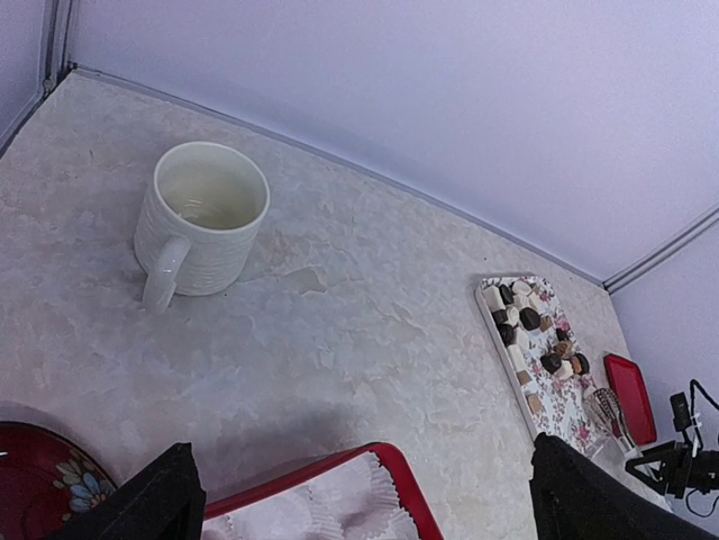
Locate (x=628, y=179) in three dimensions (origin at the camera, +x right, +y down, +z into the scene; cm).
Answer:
(48.1, -16.4, 58.8)

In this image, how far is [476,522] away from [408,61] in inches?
19.91

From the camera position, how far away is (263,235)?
381 millimetres

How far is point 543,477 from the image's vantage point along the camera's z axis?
3.38 inches

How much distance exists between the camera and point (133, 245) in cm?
29.8

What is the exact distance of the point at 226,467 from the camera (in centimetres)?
25.0

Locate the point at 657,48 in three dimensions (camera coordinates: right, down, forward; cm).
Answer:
(41.1, -30.6, 37.8)

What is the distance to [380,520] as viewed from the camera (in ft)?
0.849

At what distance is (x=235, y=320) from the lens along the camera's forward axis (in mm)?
318

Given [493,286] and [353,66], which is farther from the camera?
[493,286]

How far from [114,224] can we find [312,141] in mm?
290

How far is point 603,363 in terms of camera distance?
640 mm

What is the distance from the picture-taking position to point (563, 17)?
1.191 feet

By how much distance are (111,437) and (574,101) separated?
0.633 meters

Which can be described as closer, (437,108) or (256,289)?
(256,289)

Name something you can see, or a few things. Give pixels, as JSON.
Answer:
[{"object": "mug", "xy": [202, 219]}]

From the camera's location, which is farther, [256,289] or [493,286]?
[493,286]

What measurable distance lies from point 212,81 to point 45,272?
0.296 meters
